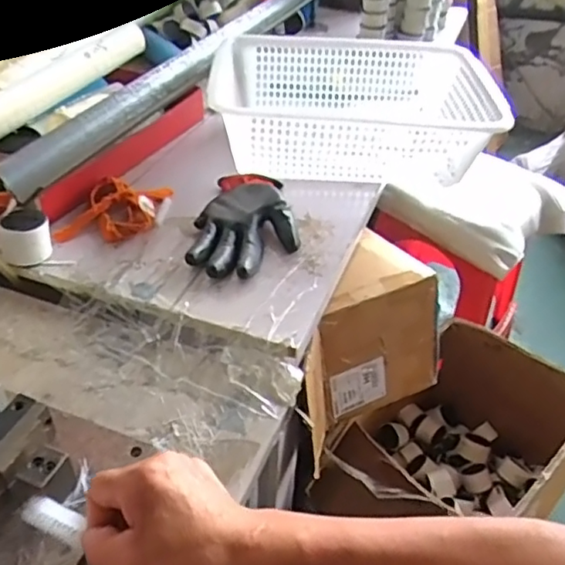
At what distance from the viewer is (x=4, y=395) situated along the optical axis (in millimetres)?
494

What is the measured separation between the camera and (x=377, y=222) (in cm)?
136.0

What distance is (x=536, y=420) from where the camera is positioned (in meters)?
1.149

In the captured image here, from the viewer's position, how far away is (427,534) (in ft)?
1.228

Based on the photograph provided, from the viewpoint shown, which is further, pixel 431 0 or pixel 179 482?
pixel 431 0

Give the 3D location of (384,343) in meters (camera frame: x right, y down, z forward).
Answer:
(0.154, 0.091, 0.897)

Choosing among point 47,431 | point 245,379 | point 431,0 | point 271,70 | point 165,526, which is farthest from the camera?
point 431,0

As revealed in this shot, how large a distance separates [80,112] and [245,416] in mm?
465

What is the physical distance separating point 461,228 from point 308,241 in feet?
1.976

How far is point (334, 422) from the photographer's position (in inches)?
36.00

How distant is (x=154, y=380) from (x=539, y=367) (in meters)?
0.788

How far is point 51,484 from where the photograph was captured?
17.27 inches

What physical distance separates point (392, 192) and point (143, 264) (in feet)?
2.469

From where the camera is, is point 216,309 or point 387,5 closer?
point 216,309

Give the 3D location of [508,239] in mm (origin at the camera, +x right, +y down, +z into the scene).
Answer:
(462, -88, 1216)

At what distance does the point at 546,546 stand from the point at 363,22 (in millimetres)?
1123

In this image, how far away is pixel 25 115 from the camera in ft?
2.656

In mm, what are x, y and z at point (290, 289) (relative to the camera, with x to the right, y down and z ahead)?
(9, 7, 644)

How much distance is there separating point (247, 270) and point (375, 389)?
1.242ft

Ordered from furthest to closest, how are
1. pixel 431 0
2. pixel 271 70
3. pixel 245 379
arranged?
pixel 431 0 > pixel 271 70 > pixel 245 379

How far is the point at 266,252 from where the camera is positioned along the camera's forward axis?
69.7cm

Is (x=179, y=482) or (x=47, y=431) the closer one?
(x=179, y=482)

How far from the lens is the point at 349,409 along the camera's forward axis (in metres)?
0.920
